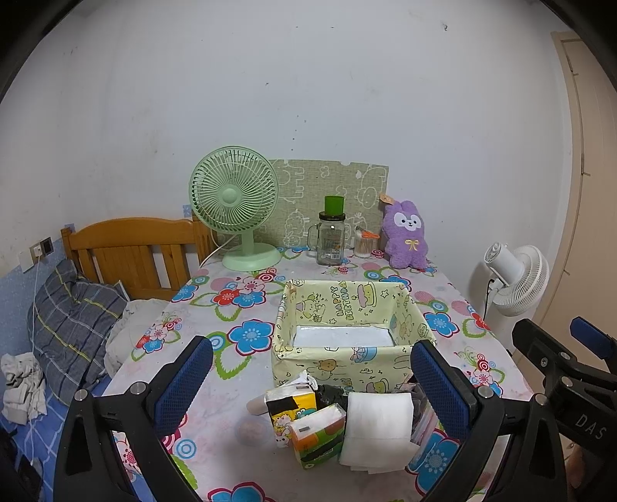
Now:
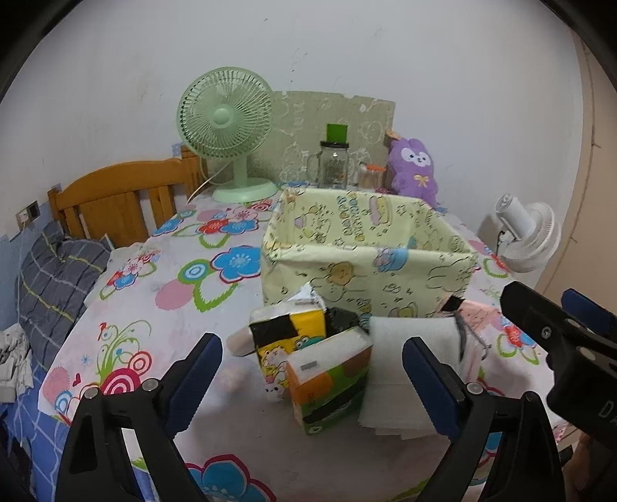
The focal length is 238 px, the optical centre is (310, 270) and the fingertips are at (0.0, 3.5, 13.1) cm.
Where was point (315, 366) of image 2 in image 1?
[308, 429]
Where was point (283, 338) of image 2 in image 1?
[288, 409]
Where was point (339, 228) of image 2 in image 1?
[332, 311]
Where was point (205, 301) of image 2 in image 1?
[226, 370]
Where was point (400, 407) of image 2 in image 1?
[366, 452]
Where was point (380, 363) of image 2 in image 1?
[353, 424]
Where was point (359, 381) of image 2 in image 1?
[337, 437]
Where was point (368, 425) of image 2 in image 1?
[345, 463]
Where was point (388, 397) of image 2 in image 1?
[358, 446]
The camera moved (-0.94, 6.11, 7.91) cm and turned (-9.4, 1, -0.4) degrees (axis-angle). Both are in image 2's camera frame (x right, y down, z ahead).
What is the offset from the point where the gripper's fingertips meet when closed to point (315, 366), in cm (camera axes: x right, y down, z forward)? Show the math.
Match in image 1: (308, 429)
Lens distortion: too large to triangulate
Depth by eye ≈ 12.5 cm
Right of the camera ≈ 0.3 cm
Down from the camera ≈ 5.4 cm
From the fingertips = (right, down, depth) - fingertips = (0.3, 5.4, 12.5) - (0.0, 3.5, 13.1) = (0.3, 1.9, -0.6) cm
Between the fingers? maybe
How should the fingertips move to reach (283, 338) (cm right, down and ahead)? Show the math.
Match in image 1: (288, 409)
Lens distortion: too large to triangulate
Depth by eye ≈ 15.6 cm
Right of the camera ≈ -1.9 cm
Down from the camera ≈ 4.7 cm
From the fingertips = (right, down, depth) - fingertips = (-1.9, 4.7, 15.6) - (0.0, 3.5, 13.1) = (-1.9, 1.2, 2.5) cm
Between the fingers? no
